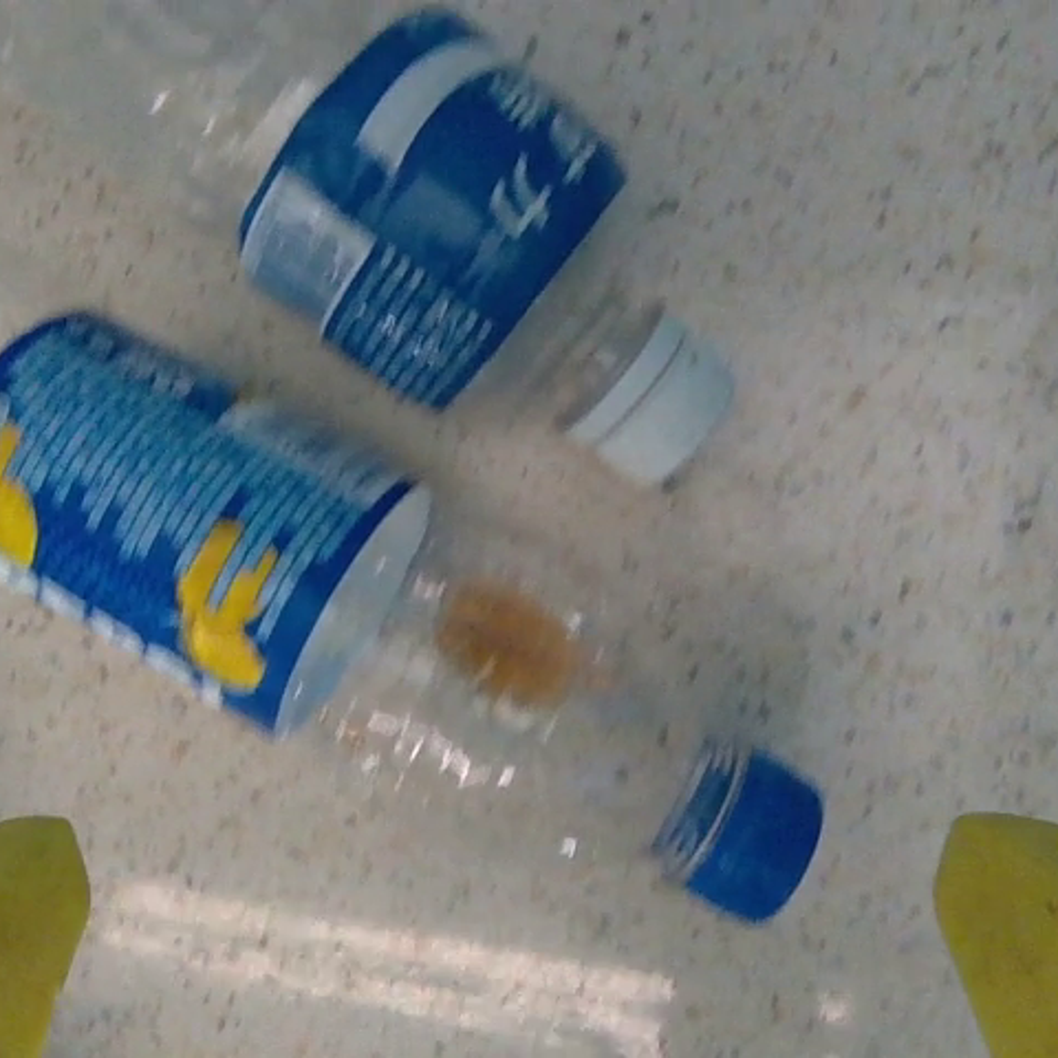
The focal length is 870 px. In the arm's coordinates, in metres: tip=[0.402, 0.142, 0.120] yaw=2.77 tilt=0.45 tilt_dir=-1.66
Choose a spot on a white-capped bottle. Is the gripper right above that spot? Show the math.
White-capped bottle: at (406, 186)
Going straight down, the gripper lands at: (567, 676)
Offset right in the picture ≈ -0.022 m
Offset up in the picture ≈ 0.089 m
Picture right, in the arm's axes = (cos(yaw), sin(yaw)) = (cos(2.77), sin(2.77)) = (-0.932, 0.363)
Picture up, in the arm's axes = (-sin(yaw), cos(yaw)) = (-0.363, -0.932)
Move = offset right × picture right + offset up × picture up = -0.022 × (-0.932, 0.363) + 0.089 × (-0.363, -0.932) = (-0.012, -0.091) m
Goal = tip + move = (0.402, 0.142) + (-0.012, -0.091) = (0.390, 0.051) m
Distance to move = √((-0.012)² + (-0.091)²) = 0.092 m
Lined up (within 0.02 m)? 0.092 ≥ 0.02, so no
